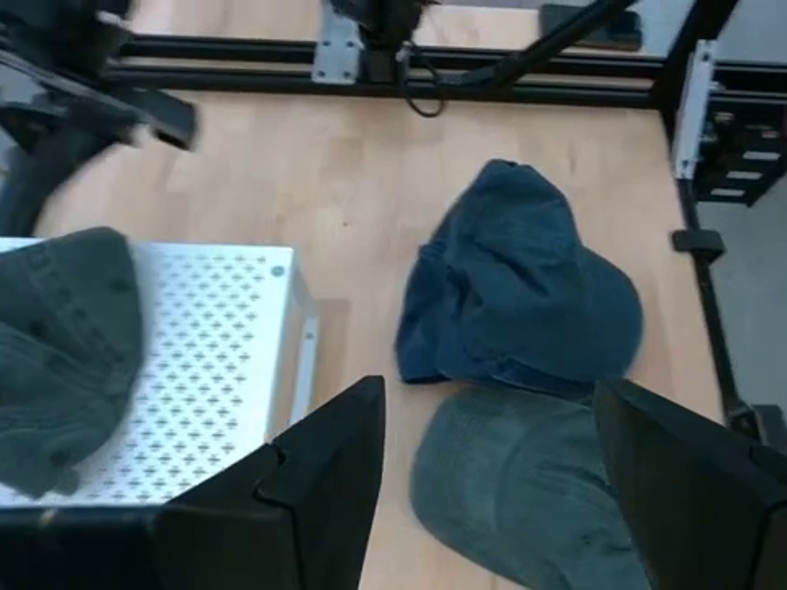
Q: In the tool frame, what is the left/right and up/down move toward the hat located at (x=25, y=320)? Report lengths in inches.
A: 11 inches to the left; 3 inches down.
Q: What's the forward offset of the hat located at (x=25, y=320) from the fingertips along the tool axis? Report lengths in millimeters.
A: 219 millimeters.
